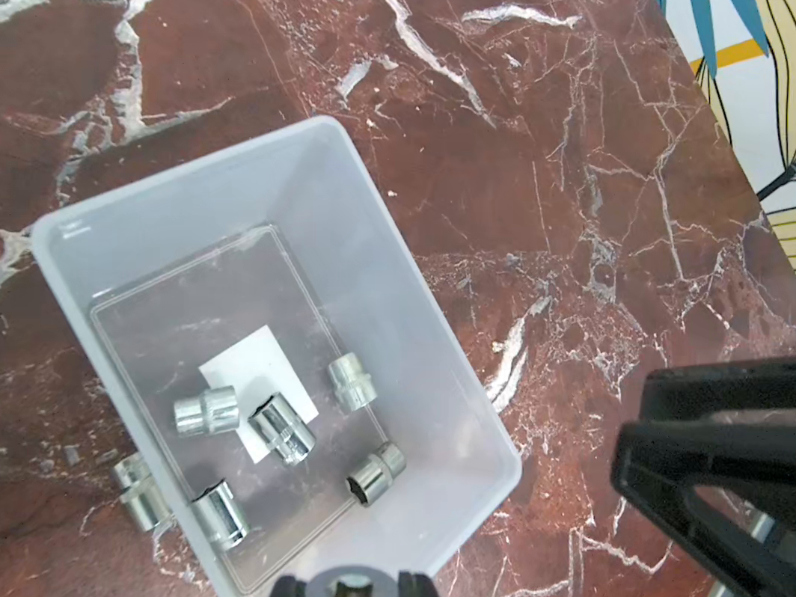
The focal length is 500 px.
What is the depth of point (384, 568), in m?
0.178
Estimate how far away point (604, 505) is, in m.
0.297
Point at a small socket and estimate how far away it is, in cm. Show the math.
Location: (204, 413)
Edge pixels: (174, 418), (237, 406)
Span in pixels = √((237 - 174)² + (418 - 406)²) = 64 px
Real span ≈ 2.3 cm
Distance = focal length × real span / span in pixels = 500 × 2.3 / 64 = 18.0 cm
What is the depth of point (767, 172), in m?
0.503
